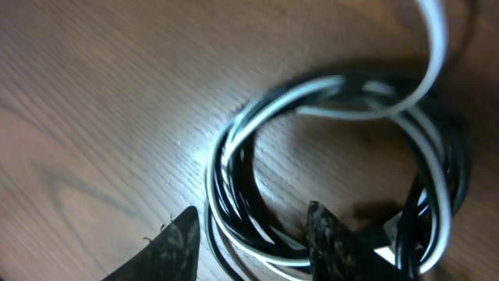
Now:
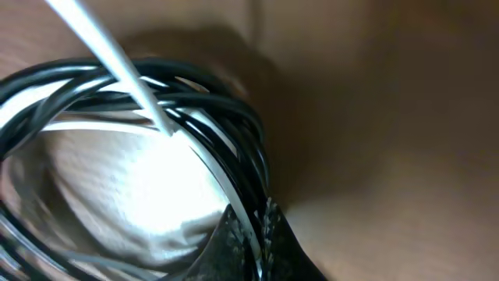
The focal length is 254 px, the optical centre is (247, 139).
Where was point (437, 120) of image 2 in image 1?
out of view
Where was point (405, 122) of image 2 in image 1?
out of view
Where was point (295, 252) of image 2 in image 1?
on the gripper
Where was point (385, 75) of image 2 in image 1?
out of view
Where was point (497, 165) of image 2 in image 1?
out of view
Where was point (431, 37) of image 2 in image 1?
out of view
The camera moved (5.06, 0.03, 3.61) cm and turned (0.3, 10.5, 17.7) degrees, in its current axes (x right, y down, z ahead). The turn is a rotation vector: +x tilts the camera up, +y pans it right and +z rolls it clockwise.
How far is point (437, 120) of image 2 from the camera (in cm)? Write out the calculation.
In image 1: out of view, so can't triangulate
Estimated depth: about 9.0 cm
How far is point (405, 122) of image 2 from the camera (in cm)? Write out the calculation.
In image 1: out of view, so can't triangulate
Estimated depth: about 9.2 cm
